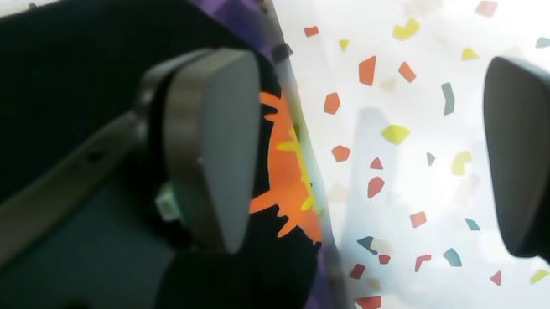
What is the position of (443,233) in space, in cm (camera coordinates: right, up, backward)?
(8.3, -3.9, -21.6)

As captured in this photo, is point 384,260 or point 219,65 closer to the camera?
point 219,65

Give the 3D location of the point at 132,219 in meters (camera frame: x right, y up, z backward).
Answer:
(-0.023, -0.011, -0.084)

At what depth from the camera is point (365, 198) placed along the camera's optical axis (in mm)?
230

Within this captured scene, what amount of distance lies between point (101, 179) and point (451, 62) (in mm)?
164

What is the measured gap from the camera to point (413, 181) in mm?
217

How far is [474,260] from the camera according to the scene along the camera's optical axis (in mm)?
213

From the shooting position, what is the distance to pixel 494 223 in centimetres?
20.4

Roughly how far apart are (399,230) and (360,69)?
0.083 m

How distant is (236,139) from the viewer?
99 millimetres

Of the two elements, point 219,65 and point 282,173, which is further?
point 282,173

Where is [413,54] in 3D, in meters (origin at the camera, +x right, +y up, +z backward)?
(0.064, 0.046, -0.202)

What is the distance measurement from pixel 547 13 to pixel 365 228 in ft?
0.437

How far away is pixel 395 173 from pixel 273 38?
90mm

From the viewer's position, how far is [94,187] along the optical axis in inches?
2.98

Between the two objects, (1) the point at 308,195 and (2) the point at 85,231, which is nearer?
(2) the point at 85,231

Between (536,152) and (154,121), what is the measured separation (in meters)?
0.068

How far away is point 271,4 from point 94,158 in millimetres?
163

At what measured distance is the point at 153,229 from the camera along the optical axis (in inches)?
3.54

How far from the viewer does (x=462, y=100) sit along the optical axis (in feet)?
0.647

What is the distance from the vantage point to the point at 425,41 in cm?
19.8
